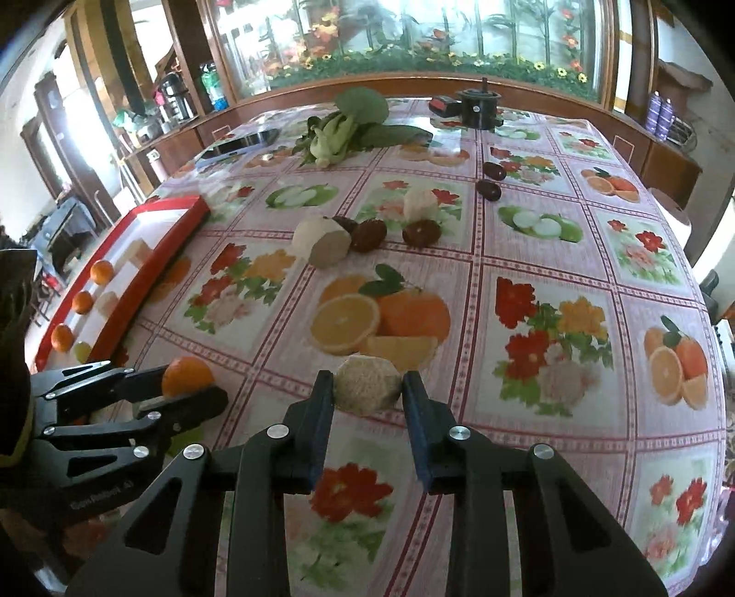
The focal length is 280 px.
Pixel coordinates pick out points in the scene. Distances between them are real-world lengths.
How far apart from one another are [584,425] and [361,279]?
175 millimetres

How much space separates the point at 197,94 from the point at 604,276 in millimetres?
1787

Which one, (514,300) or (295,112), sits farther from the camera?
(295,112)

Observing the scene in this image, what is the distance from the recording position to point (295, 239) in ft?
0.633

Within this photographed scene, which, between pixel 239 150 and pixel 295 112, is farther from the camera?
pixel 295 112

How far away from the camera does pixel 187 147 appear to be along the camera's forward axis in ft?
3.752

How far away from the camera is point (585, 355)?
136mm

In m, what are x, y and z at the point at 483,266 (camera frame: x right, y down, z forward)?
(0.085, -0.029, 0.189)

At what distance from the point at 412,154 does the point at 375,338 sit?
25.0cm

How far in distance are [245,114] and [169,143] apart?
0.492 meters

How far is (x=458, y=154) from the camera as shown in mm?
296

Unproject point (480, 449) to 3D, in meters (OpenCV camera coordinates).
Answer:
(0.032, 0.040, 0.067)

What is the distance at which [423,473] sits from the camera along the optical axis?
0.070 metres

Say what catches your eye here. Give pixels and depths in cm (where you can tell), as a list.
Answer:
- floral painted glass panel (413, 41)
- plastic tablecloth (528, 256): 18.9 cm
- smartphone (243, 142): 42.9 cm

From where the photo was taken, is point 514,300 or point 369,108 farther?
point 369,108

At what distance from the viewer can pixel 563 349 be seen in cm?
14.2

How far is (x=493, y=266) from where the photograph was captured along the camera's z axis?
188 millimetres

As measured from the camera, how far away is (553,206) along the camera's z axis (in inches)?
8.69
